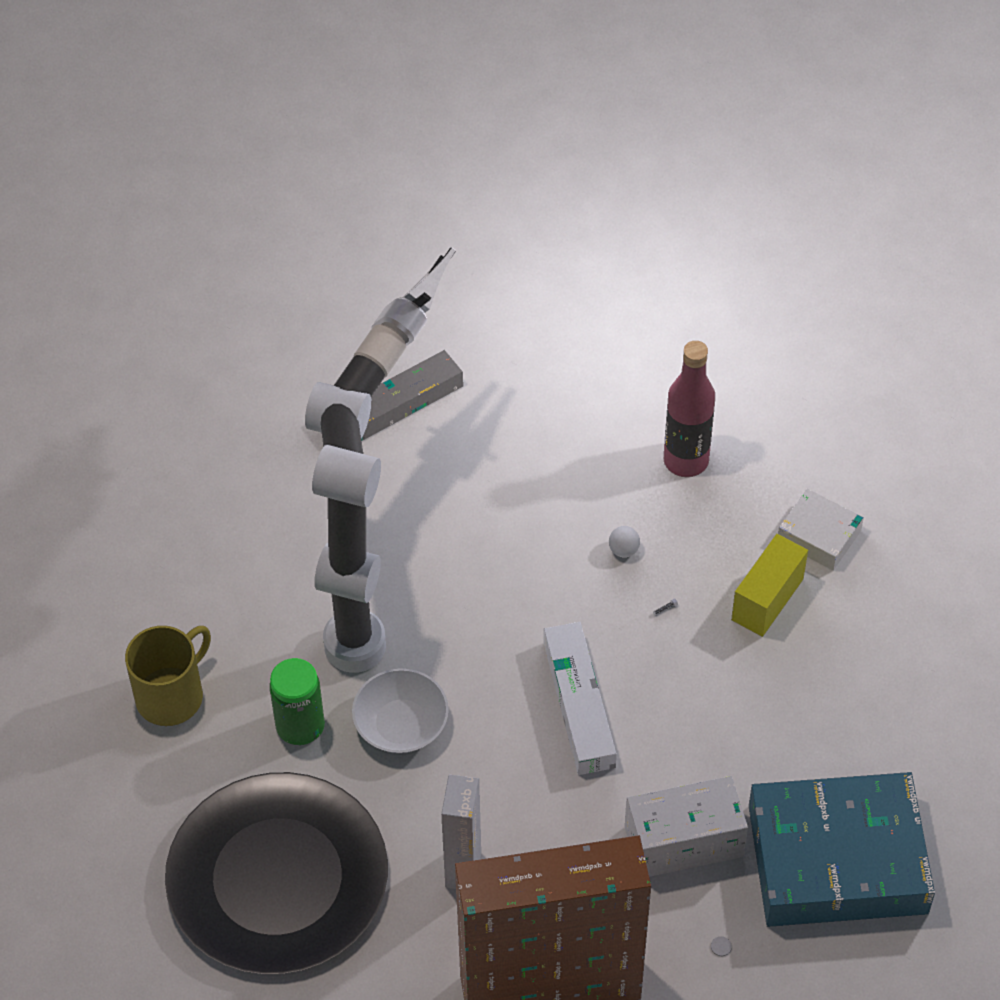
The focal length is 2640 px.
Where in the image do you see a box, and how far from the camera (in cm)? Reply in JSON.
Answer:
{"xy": [821, 528], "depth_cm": 332.7}

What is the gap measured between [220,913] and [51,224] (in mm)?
1091

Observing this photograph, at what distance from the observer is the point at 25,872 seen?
122.07 inches

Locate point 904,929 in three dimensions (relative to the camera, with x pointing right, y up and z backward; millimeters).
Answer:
(468, -497, -3051)

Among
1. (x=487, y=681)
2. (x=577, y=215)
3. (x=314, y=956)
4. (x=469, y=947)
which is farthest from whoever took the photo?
(x=577, y=215)

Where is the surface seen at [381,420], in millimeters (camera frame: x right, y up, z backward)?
(-155, 104, -3440)

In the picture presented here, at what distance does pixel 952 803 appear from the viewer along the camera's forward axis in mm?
3143

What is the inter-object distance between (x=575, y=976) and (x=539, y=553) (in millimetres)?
628

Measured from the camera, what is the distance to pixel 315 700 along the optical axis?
3.12m

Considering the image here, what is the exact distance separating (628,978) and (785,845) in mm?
251

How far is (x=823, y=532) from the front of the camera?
10.905ft

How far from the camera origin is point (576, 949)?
2.86m

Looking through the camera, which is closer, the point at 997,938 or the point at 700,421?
the point at 997,938

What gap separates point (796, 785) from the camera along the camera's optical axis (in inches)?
121.80

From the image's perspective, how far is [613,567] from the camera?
3.33 meters

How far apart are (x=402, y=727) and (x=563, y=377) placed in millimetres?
570

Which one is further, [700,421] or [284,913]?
[700,421]

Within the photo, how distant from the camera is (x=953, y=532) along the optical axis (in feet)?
11.03
